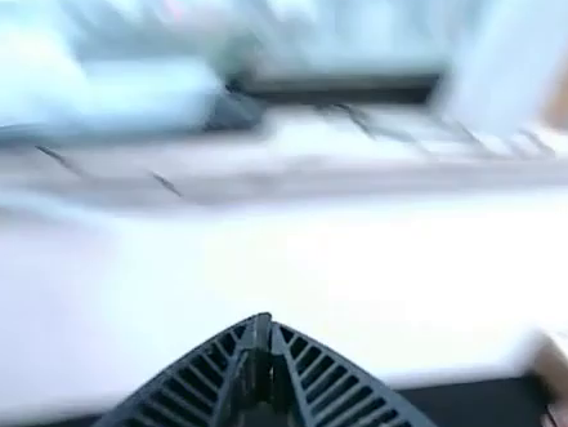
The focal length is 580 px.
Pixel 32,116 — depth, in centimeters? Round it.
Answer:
49 centimeters
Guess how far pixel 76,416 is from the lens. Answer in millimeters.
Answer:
579 millimeters
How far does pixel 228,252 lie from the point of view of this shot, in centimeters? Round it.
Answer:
54 centimeters
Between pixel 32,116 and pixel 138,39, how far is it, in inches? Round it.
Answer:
5 inches
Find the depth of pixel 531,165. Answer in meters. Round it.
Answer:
0.55 meters
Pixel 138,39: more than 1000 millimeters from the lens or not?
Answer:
no
